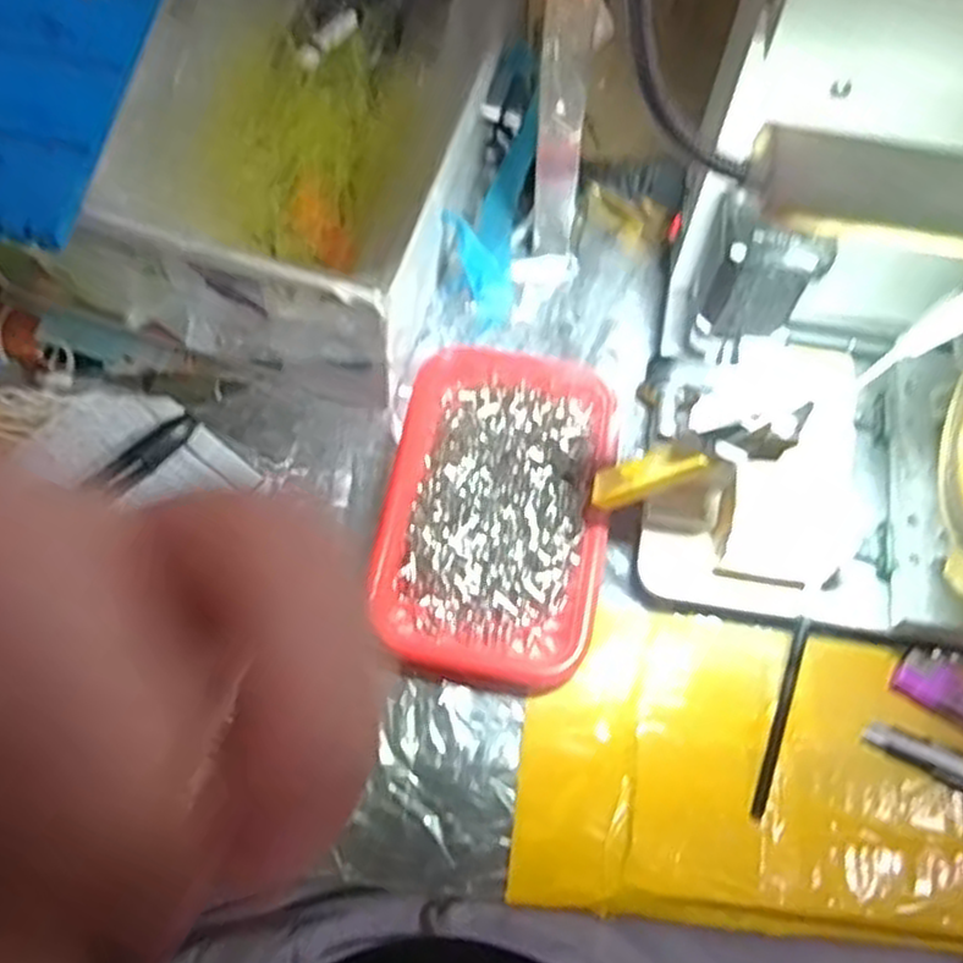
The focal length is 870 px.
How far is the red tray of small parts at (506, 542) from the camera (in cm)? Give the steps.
Edge pixels: (491, 347), (491, 689)
True span ≈ 16.9 cm
Span in the image = 689 − 347 = 342 px
Depth = focal length × true span ÷ span in the image = 870 × 16.9 ÷ 342 = 43.0 cm
